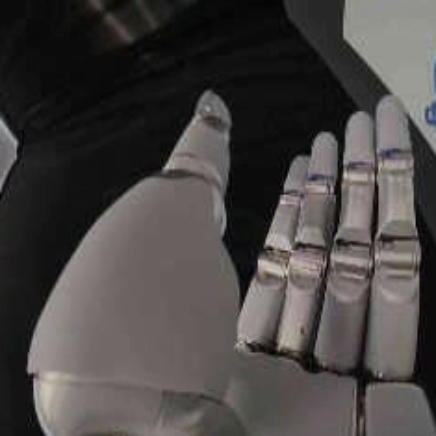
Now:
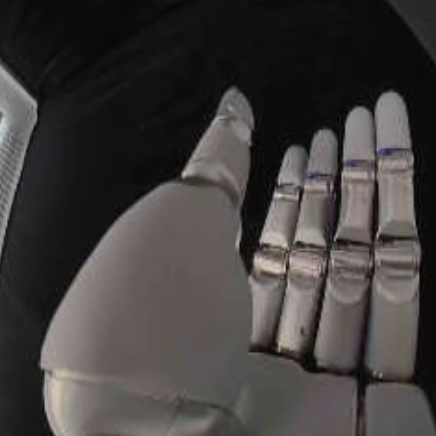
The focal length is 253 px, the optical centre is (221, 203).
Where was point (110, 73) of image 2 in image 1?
[92, 128]
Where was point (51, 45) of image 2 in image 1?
[38, 89]
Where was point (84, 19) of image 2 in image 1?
[73, 70]
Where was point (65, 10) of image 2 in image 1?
[56, 58]
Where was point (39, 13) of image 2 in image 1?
[31, 56]
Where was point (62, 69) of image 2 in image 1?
[46, 114]
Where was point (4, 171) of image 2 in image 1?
out of view
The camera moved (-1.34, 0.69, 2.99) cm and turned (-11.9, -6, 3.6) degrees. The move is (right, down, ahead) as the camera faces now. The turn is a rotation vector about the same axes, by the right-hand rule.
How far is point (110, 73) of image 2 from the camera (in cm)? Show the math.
Same point in image 1: (92, 128)
Lens distortion: too large to triangulate
Depth by eye: about 127.4 cm
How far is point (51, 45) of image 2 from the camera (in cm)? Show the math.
Same point in image 1: (38, 89)
Lens distortion: too large to triangulate
Depth by eye: about 138.5 cm
